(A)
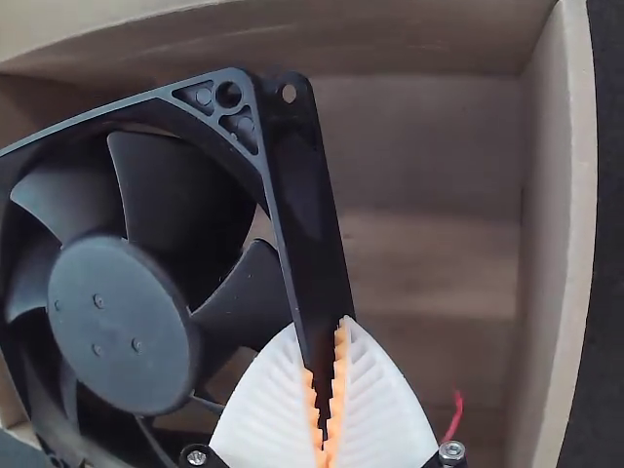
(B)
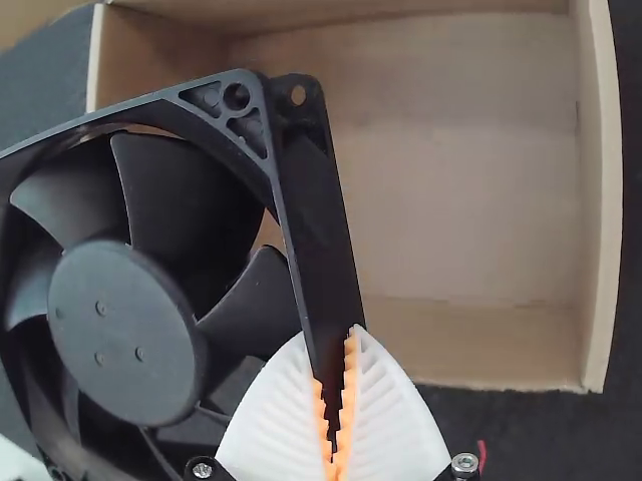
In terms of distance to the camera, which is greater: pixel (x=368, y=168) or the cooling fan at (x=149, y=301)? Pixel (x=368, y=168).
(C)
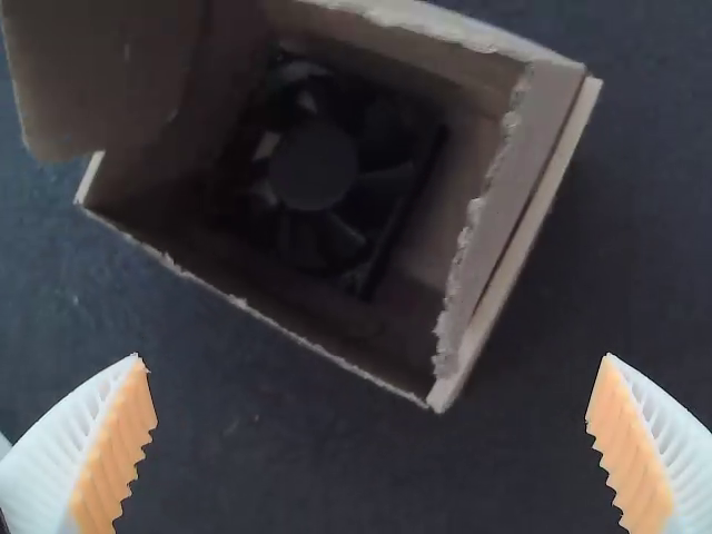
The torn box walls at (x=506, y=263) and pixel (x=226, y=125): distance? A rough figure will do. 176 millimetres.
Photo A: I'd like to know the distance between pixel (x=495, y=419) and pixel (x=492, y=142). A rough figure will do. 102 millimetres.
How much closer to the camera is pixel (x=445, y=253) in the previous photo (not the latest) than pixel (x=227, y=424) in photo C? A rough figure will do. 81 millimetres.
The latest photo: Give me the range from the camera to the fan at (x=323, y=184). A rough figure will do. 270 millimetres.
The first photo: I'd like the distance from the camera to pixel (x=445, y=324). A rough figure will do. 187 millimetres.
